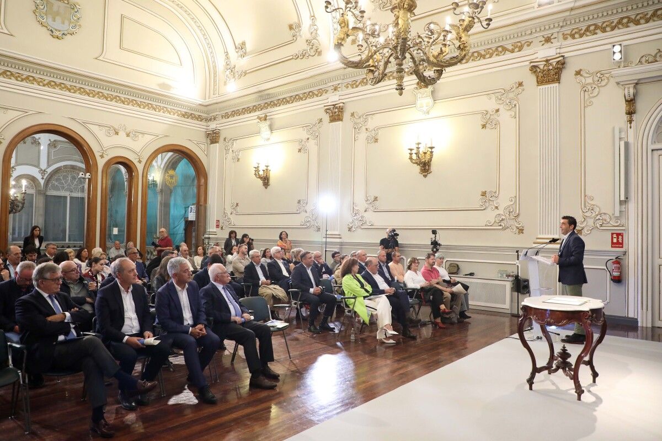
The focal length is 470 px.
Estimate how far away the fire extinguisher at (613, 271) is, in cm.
659.4
